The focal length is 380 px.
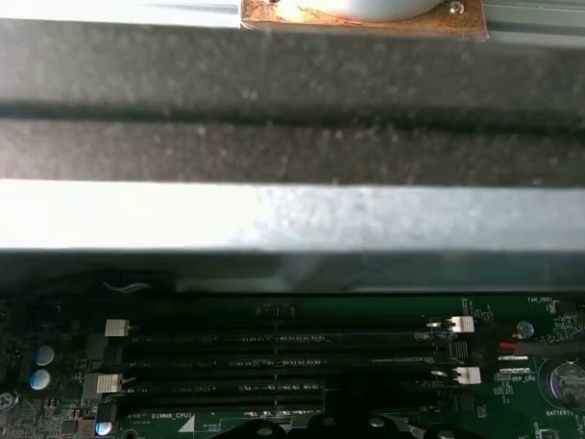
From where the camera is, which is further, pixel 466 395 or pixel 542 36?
pixel 542 36

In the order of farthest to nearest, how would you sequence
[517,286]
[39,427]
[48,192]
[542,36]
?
[542,36]
[517,286]
[39,427]
[48,192]

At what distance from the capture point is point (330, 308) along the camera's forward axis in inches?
6.84

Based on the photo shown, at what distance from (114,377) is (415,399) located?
0.408 ft

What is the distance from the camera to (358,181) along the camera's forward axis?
0.098 ft

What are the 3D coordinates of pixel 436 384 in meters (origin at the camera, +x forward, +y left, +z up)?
(0.167, -0.064, -0.073)

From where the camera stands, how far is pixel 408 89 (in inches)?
1.20

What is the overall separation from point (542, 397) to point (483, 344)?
0.121 ft

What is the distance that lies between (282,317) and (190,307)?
41mm

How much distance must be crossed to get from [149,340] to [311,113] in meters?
0.158

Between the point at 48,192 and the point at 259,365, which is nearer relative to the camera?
the point at 48,192

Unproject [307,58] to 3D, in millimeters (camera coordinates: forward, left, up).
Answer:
(30, -1, 13)

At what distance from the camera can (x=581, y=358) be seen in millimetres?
177

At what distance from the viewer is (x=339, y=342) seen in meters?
0.168

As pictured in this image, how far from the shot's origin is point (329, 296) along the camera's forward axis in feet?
0.576

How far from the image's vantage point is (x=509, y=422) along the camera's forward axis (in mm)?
167

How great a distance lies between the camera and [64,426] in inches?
5.94

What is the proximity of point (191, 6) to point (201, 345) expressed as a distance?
205mm

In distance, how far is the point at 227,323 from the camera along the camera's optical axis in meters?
0.168

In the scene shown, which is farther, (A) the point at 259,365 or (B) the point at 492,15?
(B) the point at 492,15

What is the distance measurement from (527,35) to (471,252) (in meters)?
0.297

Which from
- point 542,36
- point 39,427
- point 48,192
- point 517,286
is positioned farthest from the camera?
point 542,36

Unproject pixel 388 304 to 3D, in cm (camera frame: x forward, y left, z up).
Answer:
(17.7, -4.5, -3.9)
